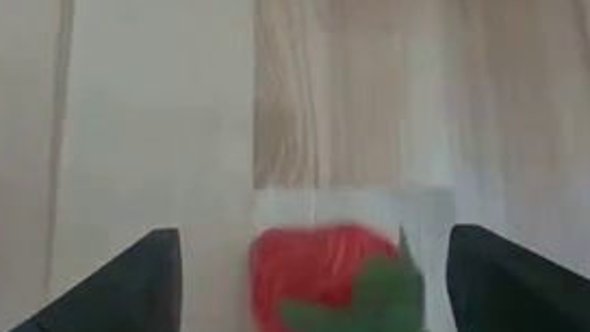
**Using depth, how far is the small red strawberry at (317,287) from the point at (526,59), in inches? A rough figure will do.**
About 3in.

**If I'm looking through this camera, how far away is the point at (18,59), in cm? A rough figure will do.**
About 16cm.

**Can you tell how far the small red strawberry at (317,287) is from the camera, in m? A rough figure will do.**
About 0.12m.

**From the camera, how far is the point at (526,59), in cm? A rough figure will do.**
About 17cm.

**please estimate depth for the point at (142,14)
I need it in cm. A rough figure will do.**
About 17cm.

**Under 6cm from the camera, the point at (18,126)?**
No.

